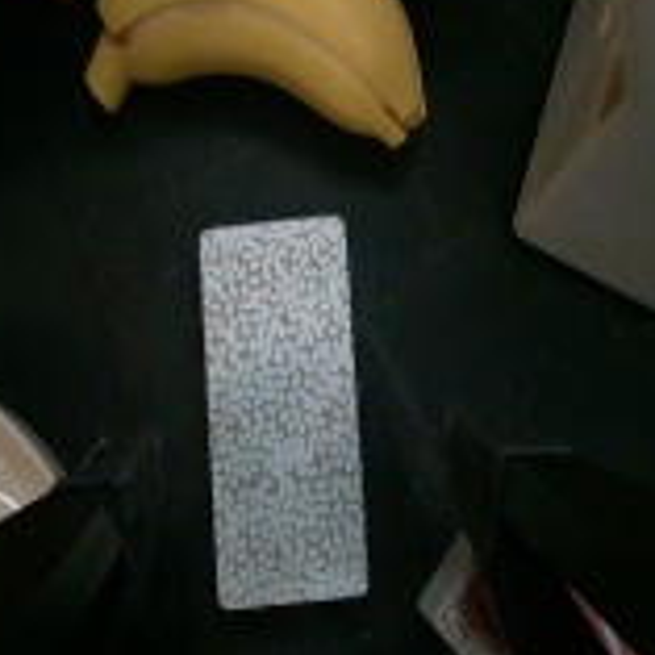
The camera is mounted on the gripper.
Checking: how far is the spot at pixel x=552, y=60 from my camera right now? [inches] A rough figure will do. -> 8
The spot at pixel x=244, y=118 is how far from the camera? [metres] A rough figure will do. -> 0.20
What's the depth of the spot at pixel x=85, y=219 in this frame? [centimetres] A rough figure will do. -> 19
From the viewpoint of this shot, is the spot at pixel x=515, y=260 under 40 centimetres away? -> Yes.
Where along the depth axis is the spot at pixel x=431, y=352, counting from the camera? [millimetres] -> 193
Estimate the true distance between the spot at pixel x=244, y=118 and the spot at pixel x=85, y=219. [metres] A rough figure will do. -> 0.05
